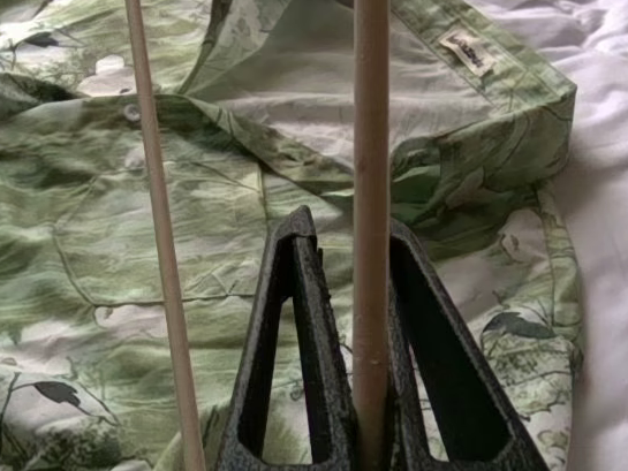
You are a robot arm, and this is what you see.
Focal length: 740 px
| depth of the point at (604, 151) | 45.5 cm. |
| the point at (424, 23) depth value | 53.8 cm. |
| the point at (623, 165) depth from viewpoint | 44.7 cm. |
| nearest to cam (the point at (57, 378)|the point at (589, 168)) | The point at (57, 378). |
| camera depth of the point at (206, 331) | 36.9 cm. |
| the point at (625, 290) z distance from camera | 38.4 cm. |
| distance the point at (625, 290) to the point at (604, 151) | 10.7 cm. |
